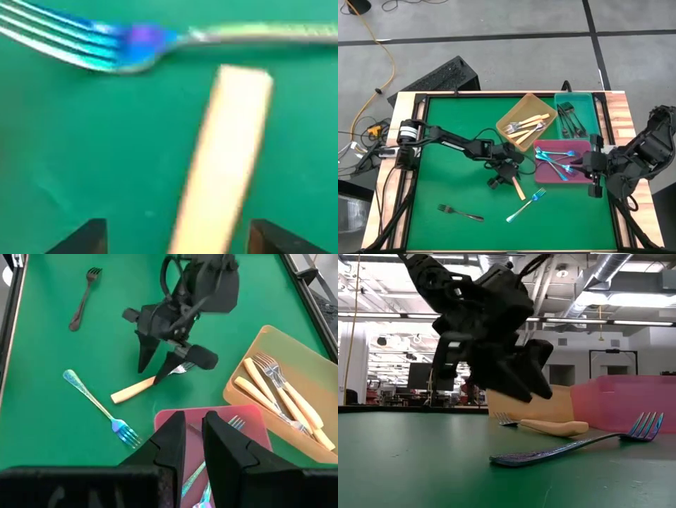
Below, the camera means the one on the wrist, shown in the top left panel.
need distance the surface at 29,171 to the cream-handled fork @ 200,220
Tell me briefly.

Straight line: 2.6 inches.

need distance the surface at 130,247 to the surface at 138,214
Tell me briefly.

Straight line: 0.5 inches.

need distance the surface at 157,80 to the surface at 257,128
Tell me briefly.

Straight line: 1.8 inches.

